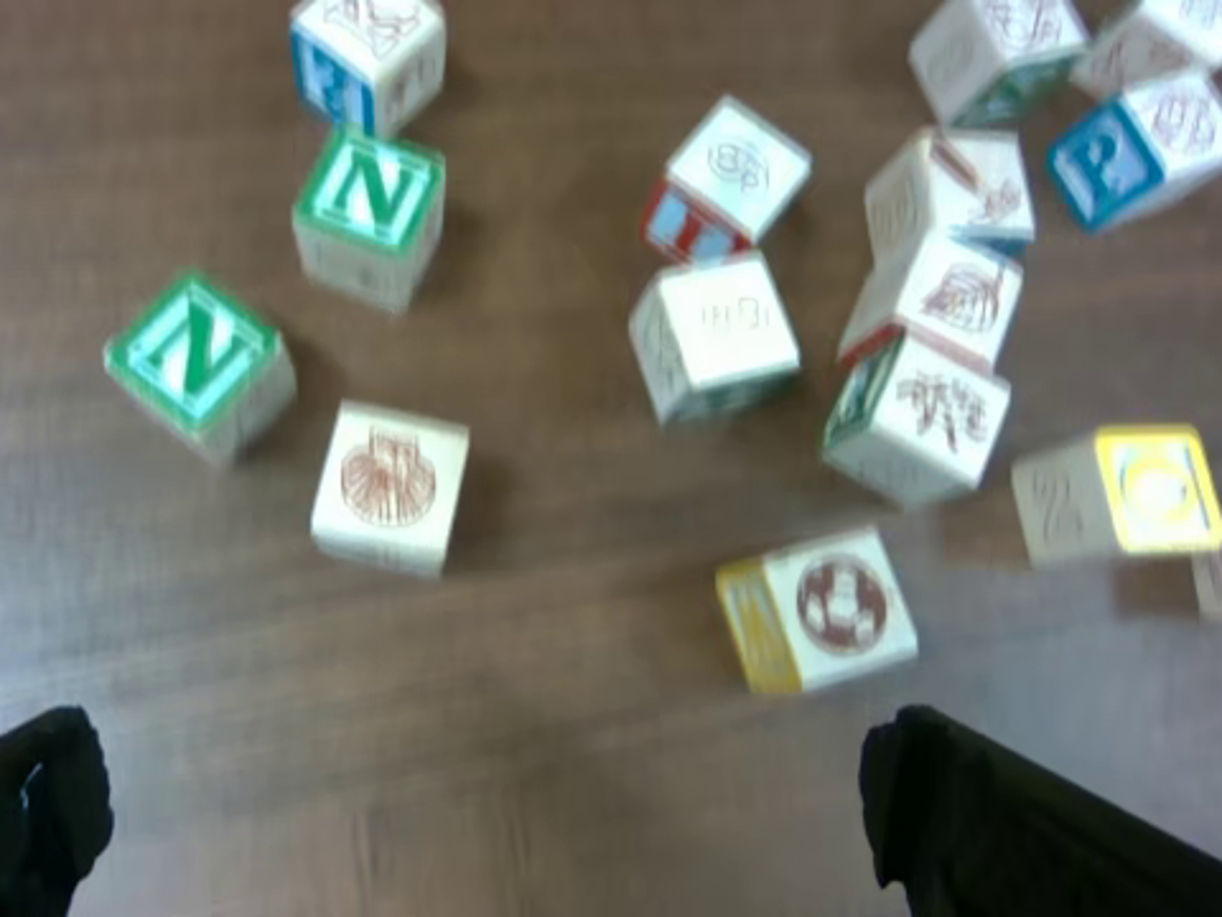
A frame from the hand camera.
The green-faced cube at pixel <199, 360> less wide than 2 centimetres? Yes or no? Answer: no
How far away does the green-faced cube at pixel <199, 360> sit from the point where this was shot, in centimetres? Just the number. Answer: 18.6
